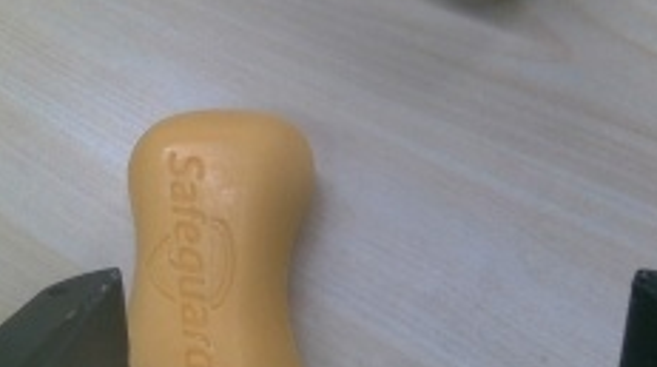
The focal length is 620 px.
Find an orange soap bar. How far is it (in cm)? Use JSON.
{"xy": [217, 163], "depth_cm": 15.5}
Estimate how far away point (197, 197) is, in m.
0.153
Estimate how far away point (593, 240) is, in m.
0.171
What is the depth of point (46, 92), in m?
0.204
